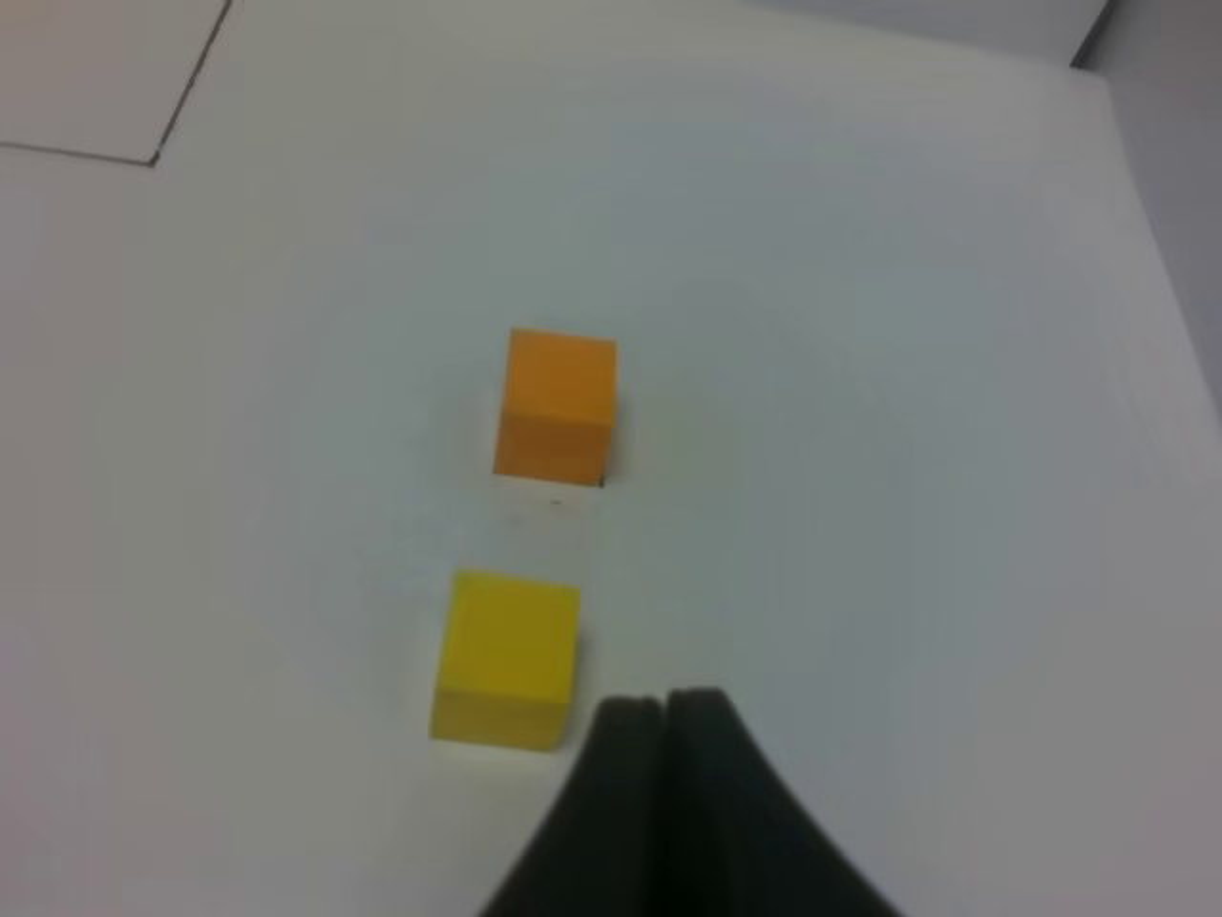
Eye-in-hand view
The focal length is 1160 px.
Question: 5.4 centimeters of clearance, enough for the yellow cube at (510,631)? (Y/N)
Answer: Y

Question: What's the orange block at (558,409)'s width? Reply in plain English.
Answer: The orange block at (558,409) is approximately 4.1 centimeters in width.

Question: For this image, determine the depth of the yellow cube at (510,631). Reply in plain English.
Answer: Along the camera's viewing axis, the yellow cube at (510,631) is 36.3 centimeters out.

